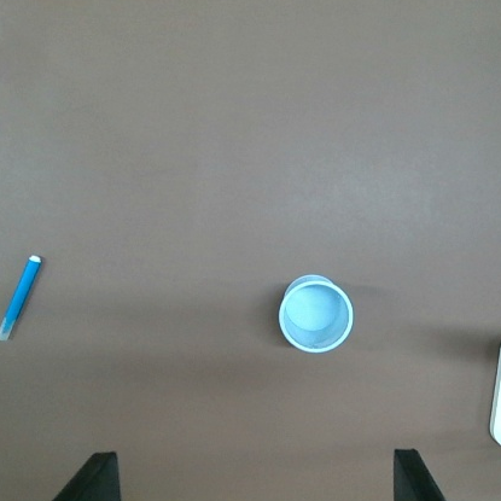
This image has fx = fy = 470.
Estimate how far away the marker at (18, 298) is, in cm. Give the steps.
Actual size ≈ 13.5 cm
Endpoints: (1, 339), (37, 256)
Size in the image = √((37 - 1)² + (339 - 256)²) = 90 px
Depth = focal length × actual size / size in the image = 470 × 13.5 / 90 = 70.5 cm
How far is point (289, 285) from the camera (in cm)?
66.8
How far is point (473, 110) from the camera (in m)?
0.64
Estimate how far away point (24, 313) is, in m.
0.67
